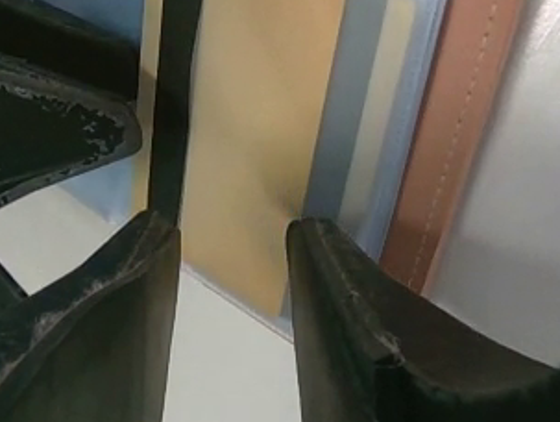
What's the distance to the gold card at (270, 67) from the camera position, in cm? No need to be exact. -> 16 cm, roughly.
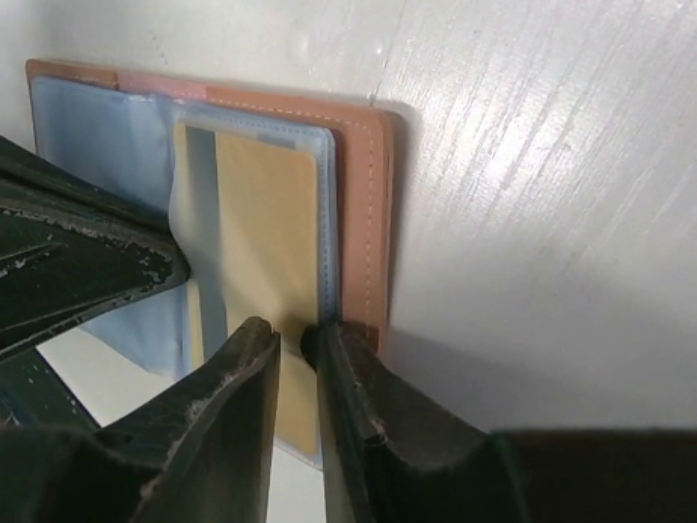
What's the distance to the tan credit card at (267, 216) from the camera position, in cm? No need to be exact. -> 15 cm, roughly.
